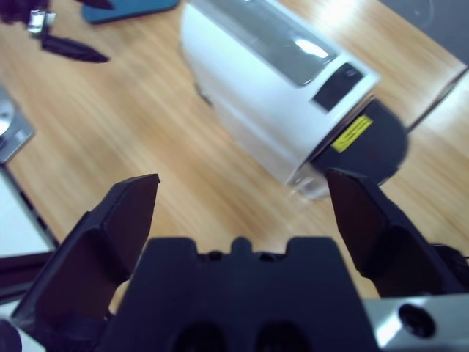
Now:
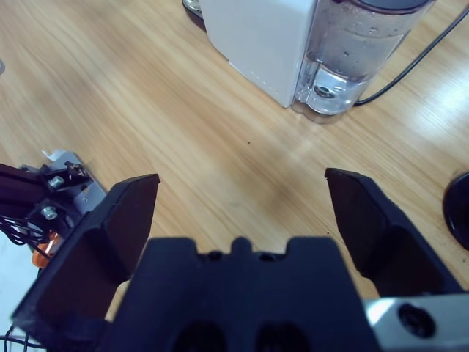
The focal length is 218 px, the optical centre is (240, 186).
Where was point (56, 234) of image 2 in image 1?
hidden
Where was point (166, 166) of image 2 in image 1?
[186, 232]
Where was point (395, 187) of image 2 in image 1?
hidden
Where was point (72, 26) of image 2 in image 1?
[96, 94]
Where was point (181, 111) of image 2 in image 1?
[197, 184]
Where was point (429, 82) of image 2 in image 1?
[399, 164]
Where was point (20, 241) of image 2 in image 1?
hidden
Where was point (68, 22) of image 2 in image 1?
[91, 90]
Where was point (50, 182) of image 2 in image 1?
hidden
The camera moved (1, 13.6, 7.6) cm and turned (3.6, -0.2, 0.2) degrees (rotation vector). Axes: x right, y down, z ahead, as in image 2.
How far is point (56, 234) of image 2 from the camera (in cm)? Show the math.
Match in image 1: hidden, so can't triangulate
Depth: about 28.7 cm
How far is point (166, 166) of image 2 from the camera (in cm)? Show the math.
Match in image 1: (186, 232)
Lens distortion: small
Without the rotation = (186, 232) rotated by (-3.6, 0.2, -0.2) degrees = (186, 247)
Shift in y = 247 - 166 = 81 px
Pixels from centre = 247 - 186 = 61 px
Depth = (focal length * move down - pixels from centre * move ahead) / shift = (218 * 13.6 - 61 * 7.6) / 81 = (2964.8 - 463.6) / 81 = 2501.2 / 81 = 30.9 cm
